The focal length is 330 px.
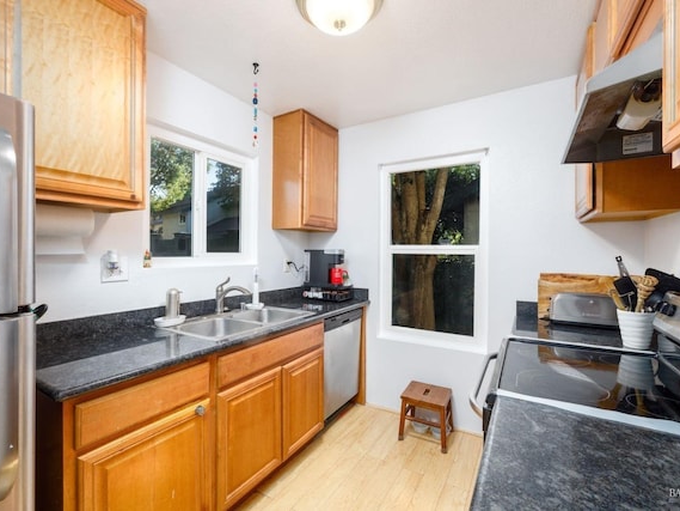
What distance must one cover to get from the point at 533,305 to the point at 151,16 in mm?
2666

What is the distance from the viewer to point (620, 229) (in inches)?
78.4

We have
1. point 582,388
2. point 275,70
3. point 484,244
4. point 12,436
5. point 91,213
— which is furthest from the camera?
point 484,244

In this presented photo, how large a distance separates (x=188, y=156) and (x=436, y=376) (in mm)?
2352

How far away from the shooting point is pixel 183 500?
4.33ft

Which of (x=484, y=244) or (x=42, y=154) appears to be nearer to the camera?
(x=42, y=154)

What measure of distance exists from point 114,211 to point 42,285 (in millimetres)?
435

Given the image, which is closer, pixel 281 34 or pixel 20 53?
pixel 20 53

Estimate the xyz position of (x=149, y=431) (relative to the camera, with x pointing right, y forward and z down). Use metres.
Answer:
(-0.71, 1.20, 0.65)

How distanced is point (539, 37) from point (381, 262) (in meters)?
1.72

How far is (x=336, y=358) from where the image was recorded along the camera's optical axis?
241cm

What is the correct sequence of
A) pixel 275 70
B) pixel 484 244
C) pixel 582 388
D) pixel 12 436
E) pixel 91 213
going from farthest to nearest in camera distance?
pixel 484 244 > pixel 275 70 > pixel 91 213 > pixel 582 388 > pixel 12 436

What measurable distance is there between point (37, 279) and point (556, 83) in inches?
118

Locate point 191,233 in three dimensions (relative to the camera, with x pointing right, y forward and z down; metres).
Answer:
(-0.98, 2.14, -0.14)

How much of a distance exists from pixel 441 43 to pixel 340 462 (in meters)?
2.45

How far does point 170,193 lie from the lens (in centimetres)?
202

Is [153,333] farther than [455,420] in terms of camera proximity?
No

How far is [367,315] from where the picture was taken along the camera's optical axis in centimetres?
281

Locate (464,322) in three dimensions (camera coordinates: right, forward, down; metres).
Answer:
(0.94, 2.53, 0.51)

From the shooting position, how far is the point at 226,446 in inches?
59.5

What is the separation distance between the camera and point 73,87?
1.22 meters

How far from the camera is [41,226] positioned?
1.27 meters

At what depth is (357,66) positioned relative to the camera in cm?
194
